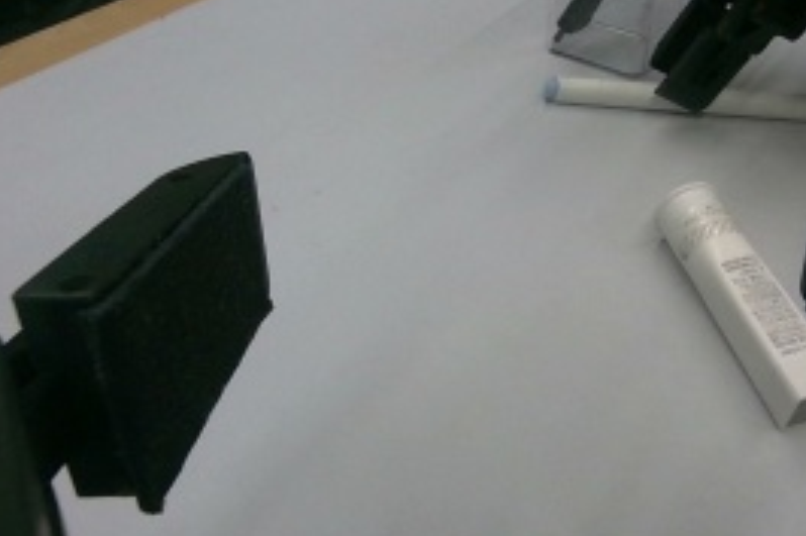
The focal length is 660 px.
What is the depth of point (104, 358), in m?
0.061
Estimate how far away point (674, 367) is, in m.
0.217
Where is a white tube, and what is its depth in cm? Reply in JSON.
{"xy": [801, 383], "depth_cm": 19.0}
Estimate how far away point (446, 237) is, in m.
0.268
